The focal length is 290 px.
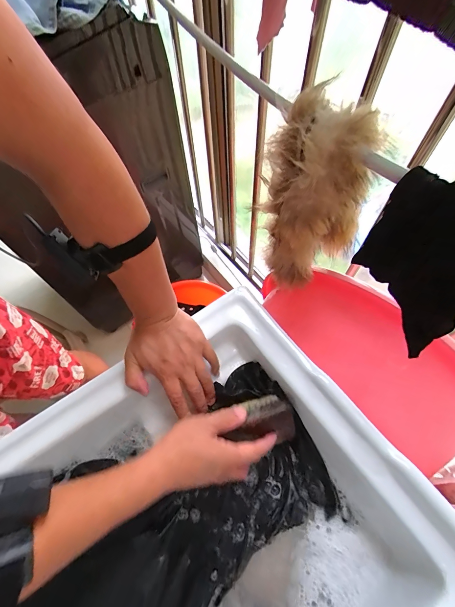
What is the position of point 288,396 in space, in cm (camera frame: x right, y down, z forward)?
(8.9, 13.5, 42.0)

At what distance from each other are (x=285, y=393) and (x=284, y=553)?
0.663 feet

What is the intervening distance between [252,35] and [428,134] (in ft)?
1.399

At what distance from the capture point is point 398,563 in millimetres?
362

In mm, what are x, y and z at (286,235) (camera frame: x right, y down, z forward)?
(91, -104, 444)

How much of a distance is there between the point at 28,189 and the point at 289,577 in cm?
87.5

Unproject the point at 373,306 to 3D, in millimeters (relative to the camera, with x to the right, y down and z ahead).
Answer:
(227, 5, 450)

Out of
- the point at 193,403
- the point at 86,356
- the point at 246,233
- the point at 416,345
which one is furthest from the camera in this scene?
the point at 246,233

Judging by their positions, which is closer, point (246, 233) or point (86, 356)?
point (86, 356)

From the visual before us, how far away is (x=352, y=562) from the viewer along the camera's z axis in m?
0.376

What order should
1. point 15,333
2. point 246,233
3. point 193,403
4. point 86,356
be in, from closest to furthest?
point 193,403
point 15,333
point 86,356
point 246,233

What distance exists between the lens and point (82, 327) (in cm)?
128.7

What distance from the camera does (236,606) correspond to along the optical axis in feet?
1.194

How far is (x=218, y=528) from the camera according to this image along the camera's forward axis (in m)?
0.397

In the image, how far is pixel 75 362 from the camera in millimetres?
684

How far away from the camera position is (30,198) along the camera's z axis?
2.261 ft

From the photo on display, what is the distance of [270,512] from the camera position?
40.5 cm

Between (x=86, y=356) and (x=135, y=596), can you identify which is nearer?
(x=135, y=596)

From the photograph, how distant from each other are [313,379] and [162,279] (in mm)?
248

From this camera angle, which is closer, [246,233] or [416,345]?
[416,345]

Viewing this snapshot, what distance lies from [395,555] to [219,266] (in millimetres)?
1062

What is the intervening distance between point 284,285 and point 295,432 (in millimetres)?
245

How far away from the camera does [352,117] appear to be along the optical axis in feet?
1.040
